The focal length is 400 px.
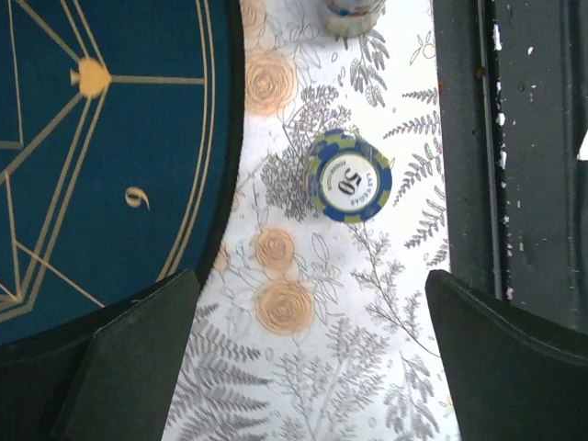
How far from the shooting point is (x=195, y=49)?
0.799 ft

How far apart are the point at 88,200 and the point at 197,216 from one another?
2.79 inches

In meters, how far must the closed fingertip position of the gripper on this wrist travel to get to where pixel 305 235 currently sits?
0.113

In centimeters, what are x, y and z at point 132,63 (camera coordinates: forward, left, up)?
(24.8, 9.8, 9.6)

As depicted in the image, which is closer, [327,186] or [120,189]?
[327,186]

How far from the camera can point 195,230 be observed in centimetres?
26.1

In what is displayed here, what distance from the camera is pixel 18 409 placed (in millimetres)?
62

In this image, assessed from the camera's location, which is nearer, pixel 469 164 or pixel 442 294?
pixel 442 294

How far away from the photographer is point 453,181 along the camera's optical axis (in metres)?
0.252

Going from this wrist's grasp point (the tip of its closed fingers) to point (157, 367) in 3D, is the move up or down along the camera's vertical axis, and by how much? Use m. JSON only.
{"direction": "down", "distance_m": 0.021}

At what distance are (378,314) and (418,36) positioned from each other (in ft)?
0.592

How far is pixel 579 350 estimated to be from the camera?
6.8 centimetres

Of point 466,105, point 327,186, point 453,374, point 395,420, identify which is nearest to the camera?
point 453,374

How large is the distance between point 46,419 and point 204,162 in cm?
19.9

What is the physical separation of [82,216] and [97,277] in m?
0.042

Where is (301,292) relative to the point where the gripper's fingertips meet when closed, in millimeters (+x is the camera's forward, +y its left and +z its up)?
(118, 2, -28)

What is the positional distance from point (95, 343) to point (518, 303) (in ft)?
0.859

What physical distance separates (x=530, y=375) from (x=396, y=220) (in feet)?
0.604

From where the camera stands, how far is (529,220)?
0.812ft

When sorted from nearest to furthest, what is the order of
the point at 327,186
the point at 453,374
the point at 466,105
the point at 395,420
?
the point at 453,374, the point at 327,186, the point at 466,105, the point at 395,420

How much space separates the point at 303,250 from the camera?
26.3 cm

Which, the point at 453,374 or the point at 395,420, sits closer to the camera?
the point at 453,374

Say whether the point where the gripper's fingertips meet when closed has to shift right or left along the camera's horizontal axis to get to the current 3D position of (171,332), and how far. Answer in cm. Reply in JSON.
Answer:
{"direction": "left", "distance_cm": 4.5}

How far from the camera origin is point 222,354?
10.95 inches

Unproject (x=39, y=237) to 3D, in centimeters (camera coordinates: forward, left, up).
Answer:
(27.0, 16.7, -1.1)

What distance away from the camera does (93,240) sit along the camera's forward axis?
10.52 inches

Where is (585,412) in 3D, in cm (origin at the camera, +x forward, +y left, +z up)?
(5.9, -4.7, -3.1)
